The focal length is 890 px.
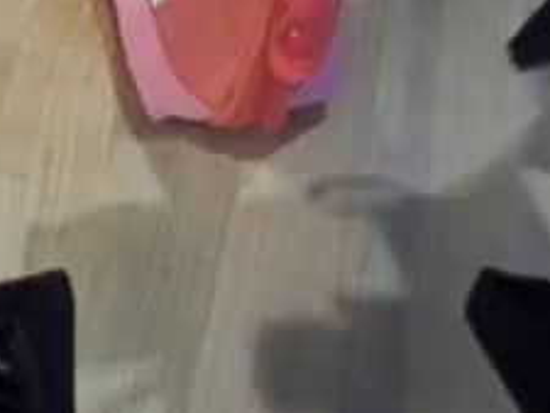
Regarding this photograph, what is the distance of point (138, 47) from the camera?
0.32m

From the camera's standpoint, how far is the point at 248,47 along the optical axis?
0.29m

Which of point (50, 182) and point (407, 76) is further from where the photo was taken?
point (407, 76)

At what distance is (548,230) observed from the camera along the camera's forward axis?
0.35 meters

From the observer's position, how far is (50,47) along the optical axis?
33.2 centimetres

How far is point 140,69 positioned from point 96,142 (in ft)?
0.10

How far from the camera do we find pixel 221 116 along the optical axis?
1.018ft

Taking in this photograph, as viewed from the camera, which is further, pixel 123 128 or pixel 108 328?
pixel 123 128

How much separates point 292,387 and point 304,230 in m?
0.06

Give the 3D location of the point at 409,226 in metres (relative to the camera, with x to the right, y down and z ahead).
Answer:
(0.046, 0.007, 0.337)

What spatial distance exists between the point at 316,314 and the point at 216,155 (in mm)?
68

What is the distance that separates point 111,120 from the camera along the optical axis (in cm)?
32.4

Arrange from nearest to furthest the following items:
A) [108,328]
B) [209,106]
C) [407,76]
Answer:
1. [108,328]
2. [209,106]
3. [407,76]

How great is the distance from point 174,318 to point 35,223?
0.188 feet

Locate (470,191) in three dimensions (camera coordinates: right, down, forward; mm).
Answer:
(69, -5, 353)

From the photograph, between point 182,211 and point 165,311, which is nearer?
point 165,311

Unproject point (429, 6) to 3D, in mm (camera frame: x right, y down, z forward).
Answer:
(61, -83, 394)

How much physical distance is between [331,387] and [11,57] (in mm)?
165

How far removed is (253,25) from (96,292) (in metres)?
0.10

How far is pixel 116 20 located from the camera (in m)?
0.35

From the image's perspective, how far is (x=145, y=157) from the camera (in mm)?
320

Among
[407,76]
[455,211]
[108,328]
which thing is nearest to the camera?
[108,328]

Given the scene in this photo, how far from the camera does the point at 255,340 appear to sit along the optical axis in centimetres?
29.8
